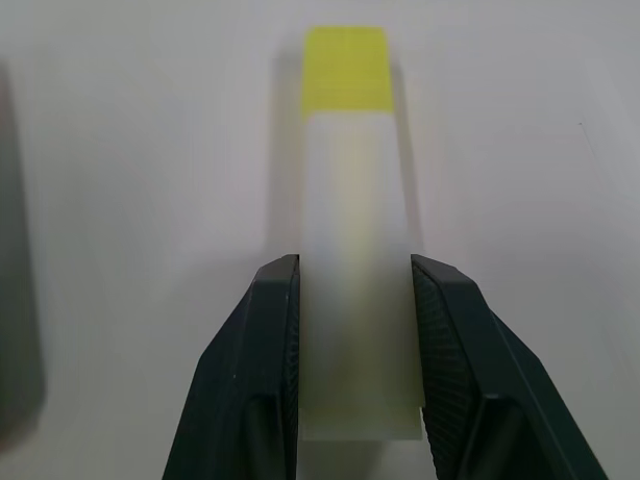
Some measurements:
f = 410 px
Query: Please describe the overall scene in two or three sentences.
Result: Two dark gripper fingers reach in from the bottom of the view, on either side of a long, pale object with a yellow end. Behind them is a plain, light-coloured surface with soft shadows. A blurry, dark greyish shape is partly visible at the left edge.
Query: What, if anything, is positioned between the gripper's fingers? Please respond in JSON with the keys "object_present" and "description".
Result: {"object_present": true, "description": "a long, narrow, whitish object with a yellow far end"}
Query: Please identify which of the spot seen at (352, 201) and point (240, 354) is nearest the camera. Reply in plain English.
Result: That would be point (240, 354).
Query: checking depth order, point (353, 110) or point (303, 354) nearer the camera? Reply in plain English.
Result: Closer: point (303, 354)
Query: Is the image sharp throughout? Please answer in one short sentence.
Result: No, the image is somewhat soft and blurry, particularly away from the gripper's fingers.
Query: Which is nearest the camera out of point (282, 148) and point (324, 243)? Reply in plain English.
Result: Closer: point (324, 243)
